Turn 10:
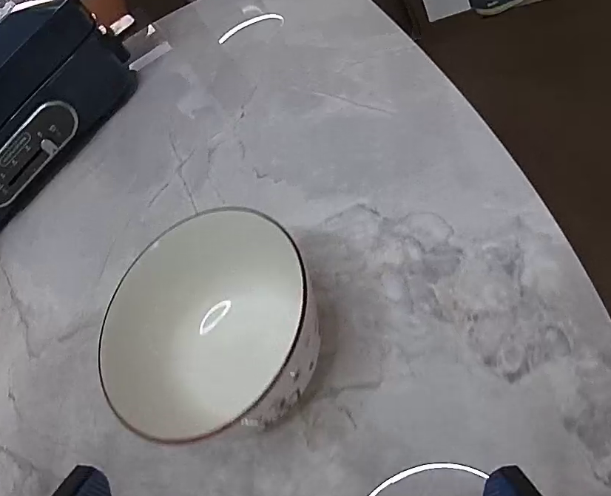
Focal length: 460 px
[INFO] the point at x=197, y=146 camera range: 35.4 cm
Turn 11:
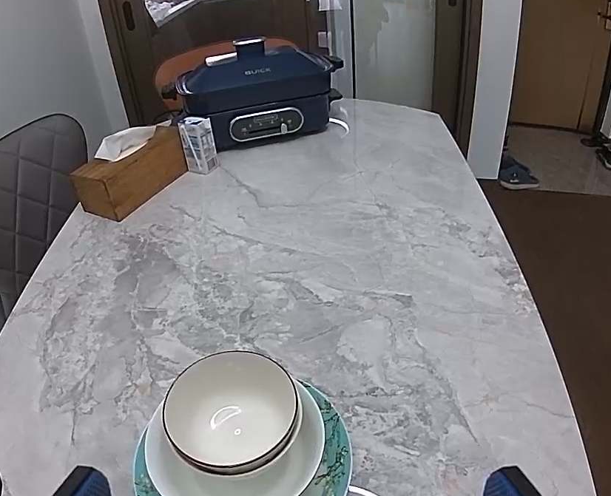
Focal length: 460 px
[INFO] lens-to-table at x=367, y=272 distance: 64.4 cm
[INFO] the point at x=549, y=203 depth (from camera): 221.8 cm
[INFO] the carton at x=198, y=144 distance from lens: 87.0 cm
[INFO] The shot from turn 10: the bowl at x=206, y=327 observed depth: 22.4 cm
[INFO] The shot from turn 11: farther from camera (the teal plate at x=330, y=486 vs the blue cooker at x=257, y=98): the blue cooker
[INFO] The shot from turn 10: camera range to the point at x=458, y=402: 17.5 cm
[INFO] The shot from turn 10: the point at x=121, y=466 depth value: 22.5 cm
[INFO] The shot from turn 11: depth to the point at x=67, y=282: 68.1 cm
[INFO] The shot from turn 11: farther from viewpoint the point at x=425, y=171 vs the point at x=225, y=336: the point at x=425, y=171
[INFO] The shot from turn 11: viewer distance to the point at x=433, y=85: 208.4 cm
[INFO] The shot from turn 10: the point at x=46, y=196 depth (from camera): 45.0 cm
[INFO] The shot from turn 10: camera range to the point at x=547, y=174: 111.5 cm
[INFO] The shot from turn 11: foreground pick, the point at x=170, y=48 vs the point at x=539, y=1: the point at x=170, y=48
